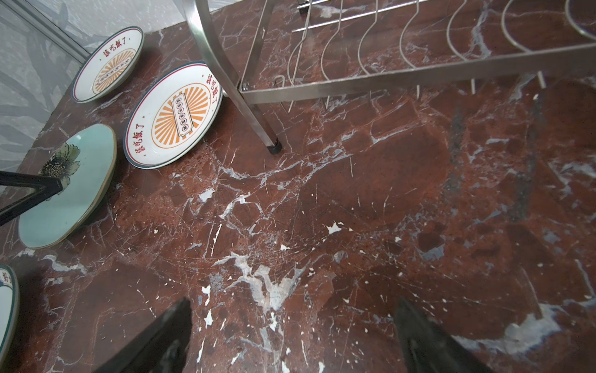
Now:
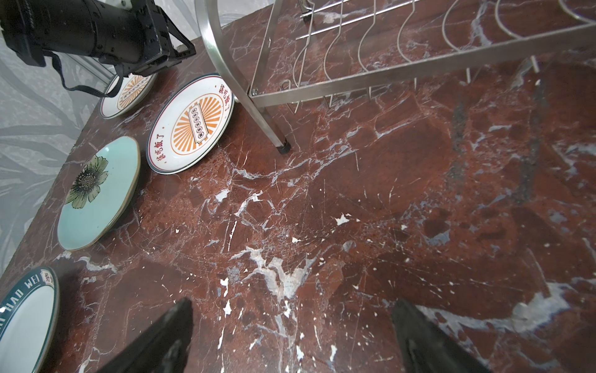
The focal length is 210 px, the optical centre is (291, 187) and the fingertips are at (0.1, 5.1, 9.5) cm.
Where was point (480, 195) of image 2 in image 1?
[475, 209]
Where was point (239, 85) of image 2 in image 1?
[228, 77]
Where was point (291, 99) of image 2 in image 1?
[284, 98]
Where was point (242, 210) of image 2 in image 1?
[227, 212]
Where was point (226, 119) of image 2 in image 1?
[213, 113]
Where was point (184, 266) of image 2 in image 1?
[163, 271]
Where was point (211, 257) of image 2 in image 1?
[192, 261]
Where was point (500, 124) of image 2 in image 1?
[497, 137]
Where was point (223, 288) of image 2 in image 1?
[204, 296]
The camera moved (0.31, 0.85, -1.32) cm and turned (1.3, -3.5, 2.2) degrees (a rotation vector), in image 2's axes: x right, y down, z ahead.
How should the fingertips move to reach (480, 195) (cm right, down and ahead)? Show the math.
Match in image 1: (475, 209)
Lens distortion: small
Without the rotation = (475, 209) rotated by (-1.3, 3.5, -2.2) degrees = (500, 207)
Parallax in x = 500 - 480 = 20 px
Pixels from centre = 500 - 291 = 209 px
Depth = (focal length · move right - pixels from centre · move ahead) / parallax = (210 · 0.31 - 209 · (-1.32)) / 20 = (65.1 - (-275.88)) / 20 = 340.98 / 20 = 17.0 cm
Right of the camera ≈ 15.4 cm
Down from the camera ≈ 0.5 cm
Offset = (right, down, depth) - fingertips = (15.4, 0.5, 17.0) - (0.1, 5.1, 9.5) = (15.3, -4.6, 7.5) cm
Would the fingertips close on that exact spot? no
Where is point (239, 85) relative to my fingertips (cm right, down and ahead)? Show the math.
Match in image 1: (228, 77)
Lens distortion: small
Without the rotation = (228, 77) rotated by (-1.3, 3.5, -2.2) degrees = (238, 87)
Parallax in y = 87 - 85 = 2 px, too small to triangulate
Estimated depth ≈ 17.9 cm
Right of the camera ≈ -4.4 cm
Down from the camera ≈ -8.2 cm
Offset = (right, down, depth) - fingertips = (-4.4, -8.2, 17.9) - (0.1, 5.1, 9.5) = (-4.5, -13.3, 8.4) cm
Would the fingertips close on that exact spot? no
